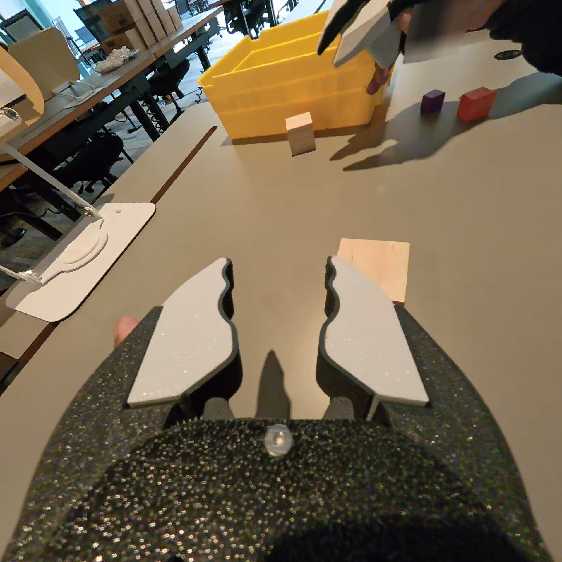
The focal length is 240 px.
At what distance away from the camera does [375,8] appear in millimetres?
210

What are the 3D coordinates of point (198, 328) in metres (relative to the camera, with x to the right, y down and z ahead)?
(-0.029, 0.017, 0.082)

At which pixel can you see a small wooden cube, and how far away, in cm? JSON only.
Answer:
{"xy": [299, 133], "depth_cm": 35.2}

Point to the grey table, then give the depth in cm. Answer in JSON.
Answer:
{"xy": [304, 197], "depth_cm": 31.3}

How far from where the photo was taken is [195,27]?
197.9cm

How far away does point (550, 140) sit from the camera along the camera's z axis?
0.256 metres

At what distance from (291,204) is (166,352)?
0.275 m

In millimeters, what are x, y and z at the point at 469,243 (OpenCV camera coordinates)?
(172, -35, 216)

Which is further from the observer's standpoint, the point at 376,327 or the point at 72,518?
the point at 376,327

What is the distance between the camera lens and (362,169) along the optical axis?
0.315 metres

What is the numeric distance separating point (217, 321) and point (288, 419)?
0.132 m

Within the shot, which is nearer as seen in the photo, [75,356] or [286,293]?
[286,293]

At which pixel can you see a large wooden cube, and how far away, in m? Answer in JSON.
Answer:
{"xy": [377, 267], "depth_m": 0.169}

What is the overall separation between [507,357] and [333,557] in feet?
0.636

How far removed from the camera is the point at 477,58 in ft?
1.290

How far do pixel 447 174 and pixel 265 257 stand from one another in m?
0.229

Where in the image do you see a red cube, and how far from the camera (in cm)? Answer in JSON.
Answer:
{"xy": [474, 103], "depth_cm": 29.2}

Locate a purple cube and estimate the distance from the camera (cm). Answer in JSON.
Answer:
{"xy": [432, 102], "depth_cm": 32.9}

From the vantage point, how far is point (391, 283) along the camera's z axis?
160 mm

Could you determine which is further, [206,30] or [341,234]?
[206,30]

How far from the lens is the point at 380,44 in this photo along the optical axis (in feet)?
0.771

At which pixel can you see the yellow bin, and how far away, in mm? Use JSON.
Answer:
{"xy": [289, 91], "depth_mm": 352}

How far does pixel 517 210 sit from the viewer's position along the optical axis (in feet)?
0.725
